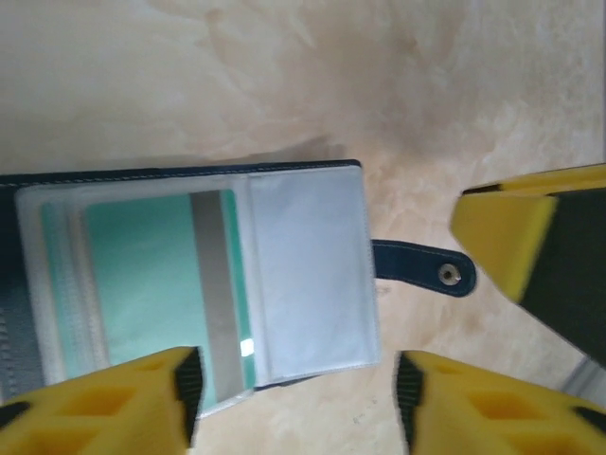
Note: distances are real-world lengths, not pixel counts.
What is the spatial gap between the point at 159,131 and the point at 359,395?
18.1cm

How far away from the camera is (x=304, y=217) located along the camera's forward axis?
173 mm

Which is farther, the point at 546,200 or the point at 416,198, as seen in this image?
the point at 416,198

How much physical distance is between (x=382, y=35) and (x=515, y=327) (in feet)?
0.933

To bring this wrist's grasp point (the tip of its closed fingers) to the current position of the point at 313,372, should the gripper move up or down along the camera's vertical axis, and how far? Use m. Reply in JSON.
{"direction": "down", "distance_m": 0.032}

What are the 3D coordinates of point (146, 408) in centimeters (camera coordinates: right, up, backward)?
(-2.6, -3.0, -6.3)

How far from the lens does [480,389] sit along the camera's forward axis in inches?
2.78

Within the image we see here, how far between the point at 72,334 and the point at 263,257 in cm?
7.7

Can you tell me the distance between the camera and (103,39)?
13.1 cm

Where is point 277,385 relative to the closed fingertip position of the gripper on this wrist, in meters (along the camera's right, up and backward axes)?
(-0.010, -0.040, -0.084)

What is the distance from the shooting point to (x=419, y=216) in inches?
9.70

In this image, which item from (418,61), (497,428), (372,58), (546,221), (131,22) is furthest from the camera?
(418,61)

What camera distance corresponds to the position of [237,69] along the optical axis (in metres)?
0.163

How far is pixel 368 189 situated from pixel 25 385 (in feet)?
0.582

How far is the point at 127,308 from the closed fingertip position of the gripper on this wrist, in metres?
0.073

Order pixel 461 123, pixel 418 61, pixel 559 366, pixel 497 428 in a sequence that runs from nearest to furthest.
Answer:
pixel 497 428
pixel 418 61
pixel 461 123
pixel 559 366

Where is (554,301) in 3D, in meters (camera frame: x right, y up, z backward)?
(0.079, -0.022, -0.114)

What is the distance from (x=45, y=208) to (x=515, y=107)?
351 millimetres

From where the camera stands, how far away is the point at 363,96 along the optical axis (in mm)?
209

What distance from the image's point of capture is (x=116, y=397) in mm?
71

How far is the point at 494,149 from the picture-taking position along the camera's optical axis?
30.1cm

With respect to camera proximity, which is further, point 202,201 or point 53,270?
point 202,201

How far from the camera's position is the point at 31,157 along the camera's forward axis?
0.396 feet

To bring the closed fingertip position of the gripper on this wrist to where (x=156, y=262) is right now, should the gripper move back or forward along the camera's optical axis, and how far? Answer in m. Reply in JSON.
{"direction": "forward", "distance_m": 0.044}

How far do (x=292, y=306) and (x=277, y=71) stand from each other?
0.110 metres

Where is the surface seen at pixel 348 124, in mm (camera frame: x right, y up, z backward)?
(29, 58, -204)

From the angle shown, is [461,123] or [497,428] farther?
[461,123]
